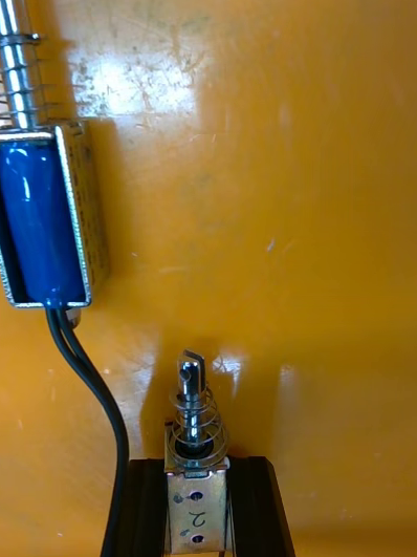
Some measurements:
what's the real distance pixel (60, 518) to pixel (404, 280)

0.116 m.

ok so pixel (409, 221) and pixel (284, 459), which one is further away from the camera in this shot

Pixel (284, 459).

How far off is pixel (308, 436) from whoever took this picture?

0.099 m.

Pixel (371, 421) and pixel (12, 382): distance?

0.085 m.

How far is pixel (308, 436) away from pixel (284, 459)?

0.010 m.

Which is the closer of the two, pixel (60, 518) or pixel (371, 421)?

Pixel (371, 421).

